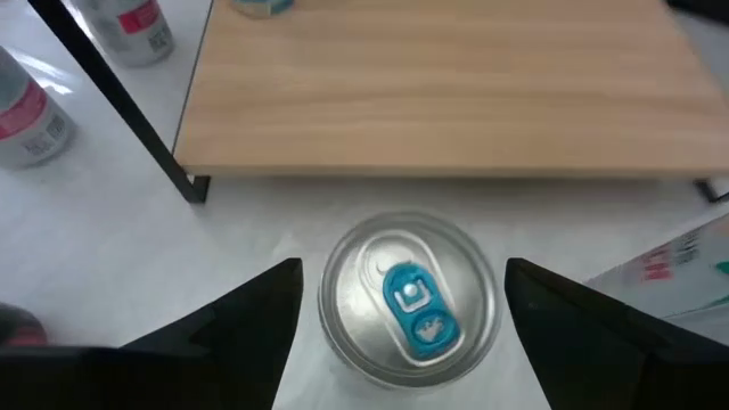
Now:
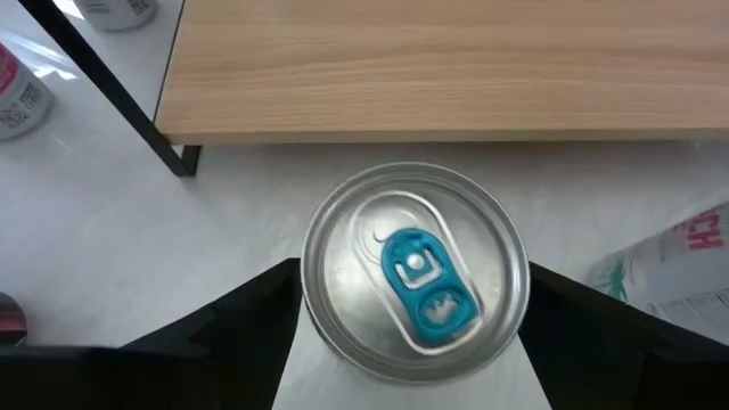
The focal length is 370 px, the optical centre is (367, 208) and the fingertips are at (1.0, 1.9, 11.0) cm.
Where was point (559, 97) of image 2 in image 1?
[545, 138]
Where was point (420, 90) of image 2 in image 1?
[417, 129]
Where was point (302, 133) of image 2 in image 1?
[308, 167]
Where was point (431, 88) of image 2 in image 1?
[427, 128]
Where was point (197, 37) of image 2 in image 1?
[213, 76]
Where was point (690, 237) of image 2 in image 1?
[647, 268]
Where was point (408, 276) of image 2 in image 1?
[404, 302]
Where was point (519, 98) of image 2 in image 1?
[509, 139]
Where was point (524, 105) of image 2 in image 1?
[513, 145]
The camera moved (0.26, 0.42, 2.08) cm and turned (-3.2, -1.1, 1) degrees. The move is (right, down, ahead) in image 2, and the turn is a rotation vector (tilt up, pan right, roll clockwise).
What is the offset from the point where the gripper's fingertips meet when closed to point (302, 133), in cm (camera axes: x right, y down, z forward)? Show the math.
Same point in image 1: (308, 167)
Lens distortion: small
Without the rotation = (308, 167) rotated by (3.2, 1.1, -1) degrees = (314, 147)
Shift in y = 147 - 133 = 14 px
Pixels from centre = 147 - 208 = -61 px
Depth = (focal length * move down - pixels from centre * move ahead) / shift = (370 * 0.42 - (-61) * 2.08) / 14 = (155.4 - (-126.88)) / 14 = 282.28 / 14 = 20.2 cm
Right of the camera = (x - centre x) * depth / focal length = (302 - 367) * 20.2 / 370 = -3.5 cm
Down from the camera = (y - centre y) * depth / focal length = (133 - 208) * 20.2 / 370 = -4.1 cm
From the fingertips = (right, down, depth) - fingertips = (-3.5, -4.1, 20.2) - (1.0, 1.9, 11.0) = (-4.5, -6.0, 9.2) cm
If I closed now, would that point be between the fingertips? no
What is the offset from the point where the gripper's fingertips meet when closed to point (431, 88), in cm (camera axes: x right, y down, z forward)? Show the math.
Same point in image 1: (427, 128)
Lens distortion: small
Without the rotation = (427, 128) rotated by (3.2, 1.1, -1) degrees = (434, 105)
Shift in y = 105 - 88 = 17 px
Pixels from centre = 105 - 208 = -103 px
Depth = (focal length * move down - pixels from centre * move ahead) / shift = (370 * 0.42 - (-103) * 2.08) / 17 = (155.4 - (-214.24)) / 17 = 369.64 / 17 = 21.7 cm
Right of the camera = (x - centre x) * depth / focal length = (431 - 367) * 21.7 / 370 = 3.8 cm
Down from the camera = (y - centre y) * depth / focal length = (88 - 208) * 21.7 / 370 = -7.0 cm
From the fingertips = (right, down, depth) - fingertips = (3.8, -7.0, 21.7) - (1.0, 1.9, 11.0) = (2.8, -8.9, 10.7) cm
If I closed now, would that point be between the fingertips? no
